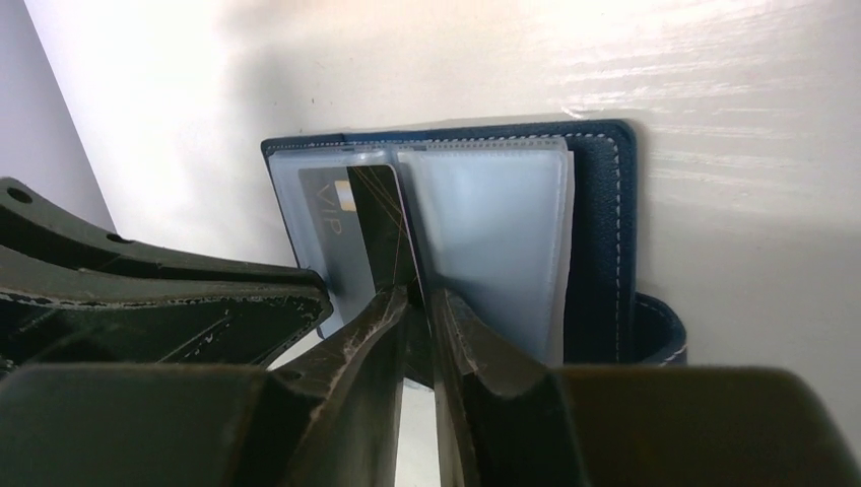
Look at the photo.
> Relative to my fingertips, how far to the side is the card holder at (622, 327)? I need it in millimeters.
right by 51 mm
